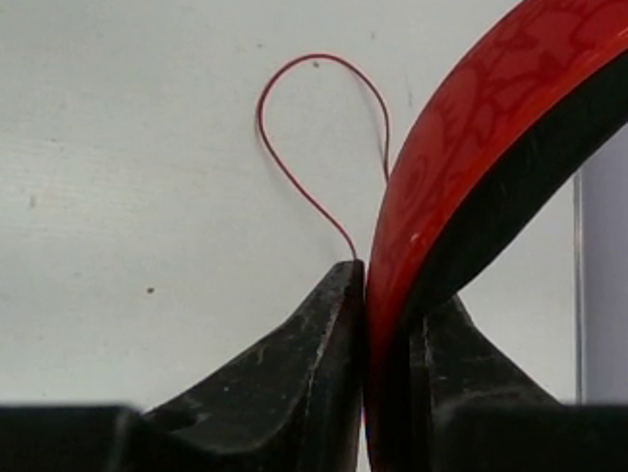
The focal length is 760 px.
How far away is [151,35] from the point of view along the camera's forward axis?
1.778ft

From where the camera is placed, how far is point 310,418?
3.13 inches

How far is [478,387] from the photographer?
8.2 centimetres

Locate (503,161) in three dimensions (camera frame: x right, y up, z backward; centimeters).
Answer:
(2.5, 1.0, -9.7)

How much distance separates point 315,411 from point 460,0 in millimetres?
723

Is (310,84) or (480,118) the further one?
(310,84)

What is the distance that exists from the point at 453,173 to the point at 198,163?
47.7cm

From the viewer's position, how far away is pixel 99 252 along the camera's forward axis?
0.52 metres

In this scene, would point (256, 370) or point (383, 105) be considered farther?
point (383, 105)

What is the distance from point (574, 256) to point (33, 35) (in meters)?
0.63

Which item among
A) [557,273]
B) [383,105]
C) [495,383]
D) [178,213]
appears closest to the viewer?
[495,383]

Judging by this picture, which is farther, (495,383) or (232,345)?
(232,345)

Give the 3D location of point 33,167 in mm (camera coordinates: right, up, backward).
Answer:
(-172, 43, -496)

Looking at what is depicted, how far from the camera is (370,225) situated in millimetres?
664

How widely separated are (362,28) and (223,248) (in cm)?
23.6

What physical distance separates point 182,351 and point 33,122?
0.18 m

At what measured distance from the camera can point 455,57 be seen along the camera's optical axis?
2.422ft

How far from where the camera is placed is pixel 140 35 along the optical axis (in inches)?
21.14

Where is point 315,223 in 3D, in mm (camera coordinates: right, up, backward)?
(3, 11, -630)

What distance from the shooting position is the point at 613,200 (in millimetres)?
901

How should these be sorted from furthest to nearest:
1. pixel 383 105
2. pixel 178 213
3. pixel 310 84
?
pixel 383 105 > pixel 310 84 > pixel 178 213

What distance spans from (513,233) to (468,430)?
73mm

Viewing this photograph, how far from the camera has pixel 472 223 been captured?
0.10m
